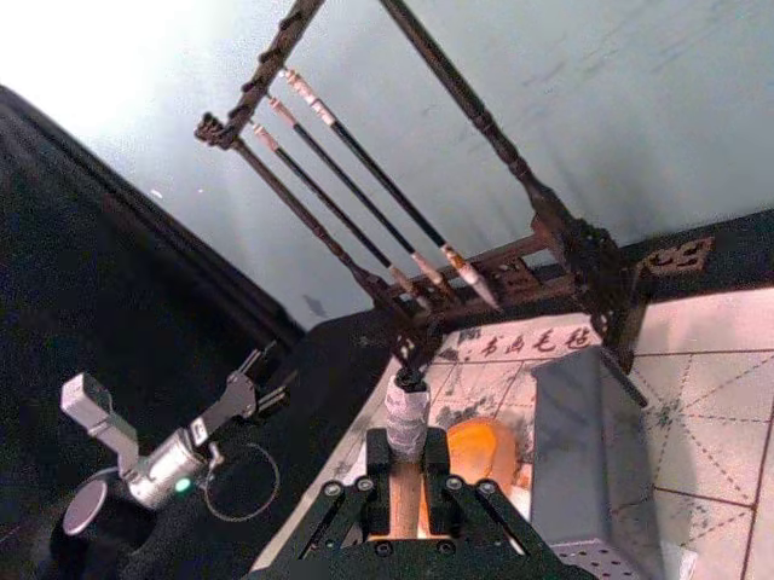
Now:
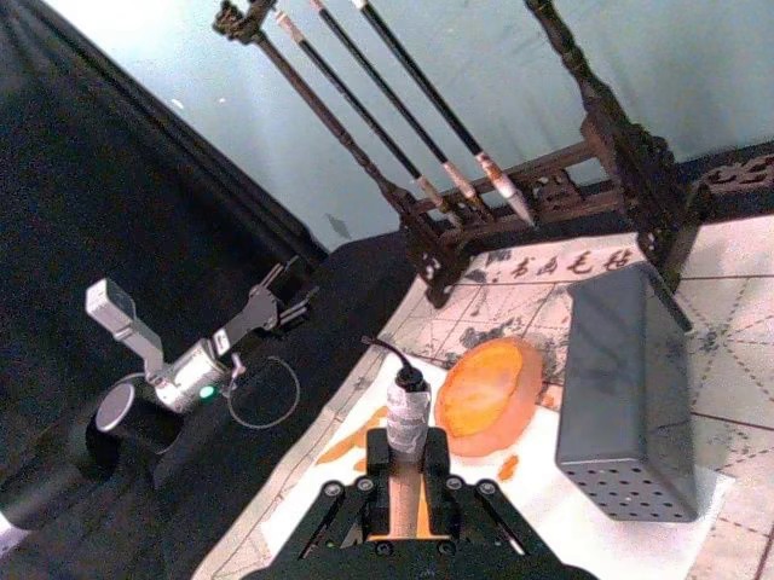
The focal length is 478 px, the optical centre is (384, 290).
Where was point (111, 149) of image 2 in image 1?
[90, 238]
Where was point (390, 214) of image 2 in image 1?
[363, 296]
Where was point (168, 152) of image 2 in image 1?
[146, 239]
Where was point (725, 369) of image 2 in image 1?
[680, 443]
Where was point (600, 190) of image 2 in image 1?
[555, 275]
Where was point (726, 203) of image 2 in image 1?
[666, 283]
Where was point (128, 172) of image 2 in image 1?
[106, 259]
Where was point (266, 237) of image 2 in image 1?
[243, 318]
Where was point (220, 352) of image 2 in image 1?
[197, 442]
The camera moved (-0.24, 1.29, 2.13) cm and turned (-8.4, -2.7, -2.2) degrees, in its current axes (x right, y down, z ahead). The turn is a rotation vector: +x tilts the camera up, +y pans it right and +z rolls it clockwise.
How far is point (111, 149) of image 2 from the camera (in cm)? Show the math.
In image 1: (90, 238)
Lens distortion: small
Corrected for the turn = (90, 238) rotated by (8.4, 2.7, 2.2) degrees = (116, 157)
Parallax in y = 157 - 149 = 8 px, too small to triangulate
Depth by eye ≈ 96.1 cm
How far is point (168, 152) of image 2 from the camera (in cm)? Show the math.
In image 1: (146, 239)
Lens distortion: small
Corrected for the turn = (146, 239) rotated by (8.4, 2.7, 2.2) degrees = (171, 160)
Parallax in y = 160 - 152 = 8 px, too small to triangulate
Depth by eye ≈ 99.9 cm
